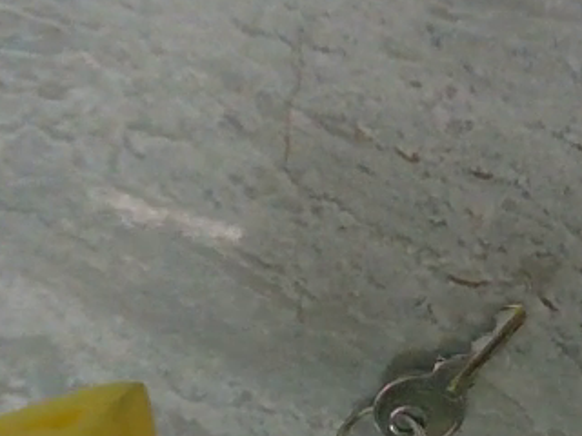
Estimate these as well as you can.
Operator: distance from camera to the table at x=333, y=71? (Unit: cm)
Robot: It's about 10.2 centimeters away.
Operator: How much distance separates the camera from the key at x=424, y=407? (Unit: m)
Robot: Estimated at 0.113 meters.
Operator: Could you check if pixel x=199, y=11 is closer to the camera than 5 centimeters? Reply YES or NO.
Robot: NO
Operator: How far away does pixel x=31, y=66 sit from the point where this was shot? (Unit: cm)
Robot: Somewhere near 11.8 centimeters.
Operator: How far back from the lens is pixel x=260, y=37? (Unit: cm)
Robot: Roughly 10.4 centimeters.
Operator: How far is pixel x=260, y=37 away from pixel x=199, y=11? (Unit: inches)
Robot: My estimate is 0.4 inches.
